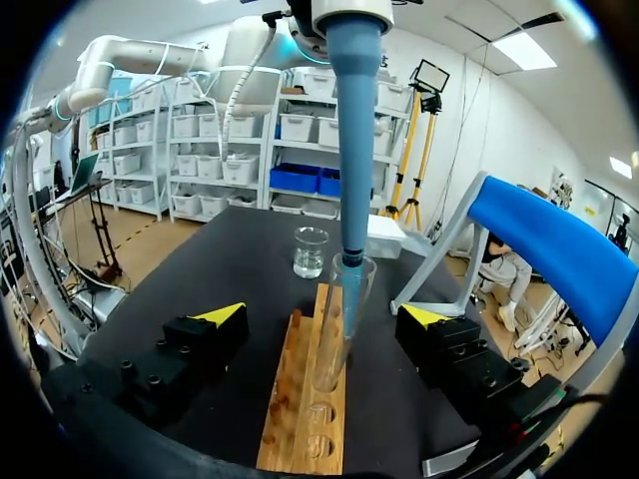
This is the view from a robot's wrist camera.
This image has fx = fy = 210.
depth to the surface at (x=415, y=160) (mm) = 2094
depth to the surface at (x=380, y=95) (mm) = 1428
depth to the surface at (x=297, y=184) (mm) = 1753
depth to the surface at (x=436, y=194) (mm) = 2251
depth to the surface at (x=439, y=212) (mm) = 2327
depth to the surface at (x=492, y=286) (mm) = 1675
